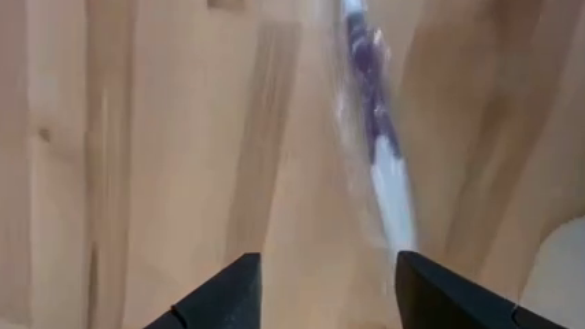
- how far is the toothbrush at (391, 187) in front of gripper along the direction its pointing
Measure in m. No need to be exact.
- The fingertips would come level with the toothbrush at (391, 187) after a forward move of 0.09 m.
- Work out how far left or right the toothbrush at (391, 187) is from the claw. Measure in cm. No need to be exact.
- The sideways correction needed to align the end effector with the toothbrush at (391, 187) is 3 cm right.
